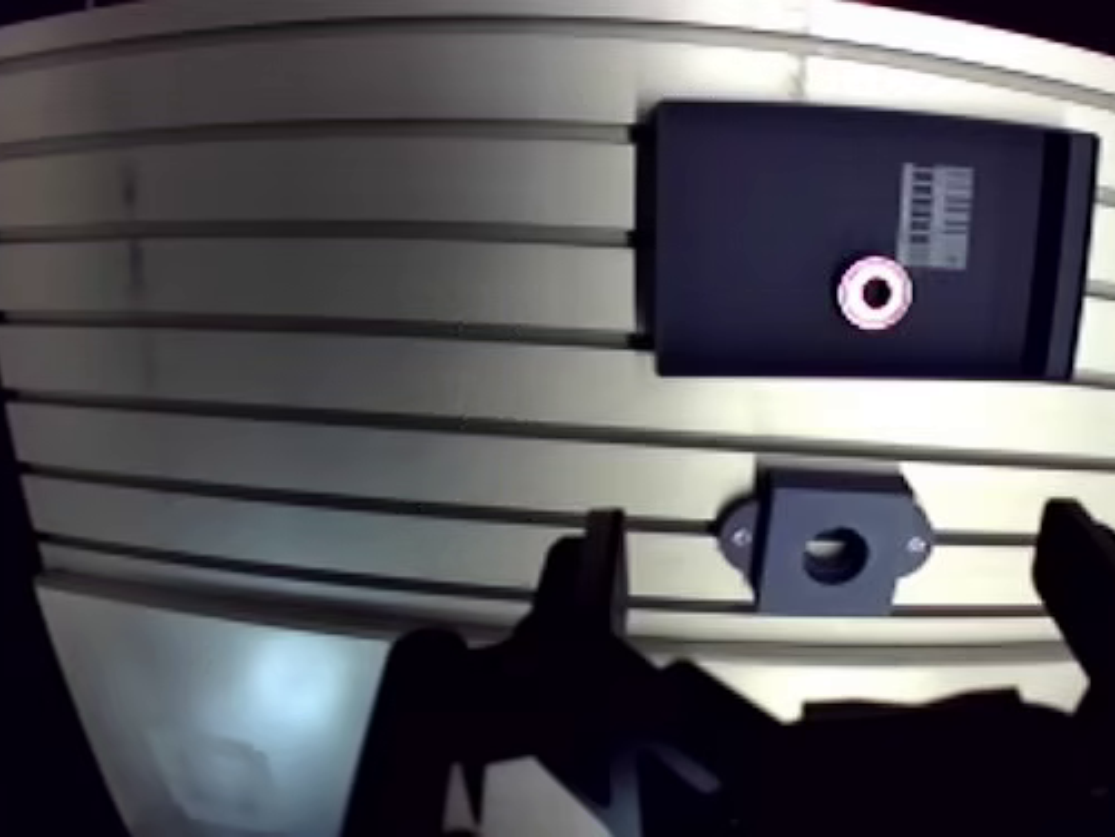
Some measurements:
**Cropping slivers off the image's upper edge, which object is lost sooner, the bearing or the housing?
1) the housing
2) the bearing**
2

**If you read the image row by row starting at the top edge, which of the housing or the bearing comes up first?
1) the bearing
2) the housing**
1

**Would a person facing the camera need to reach to their right to get the bearing?
1) yes
2) no**
2

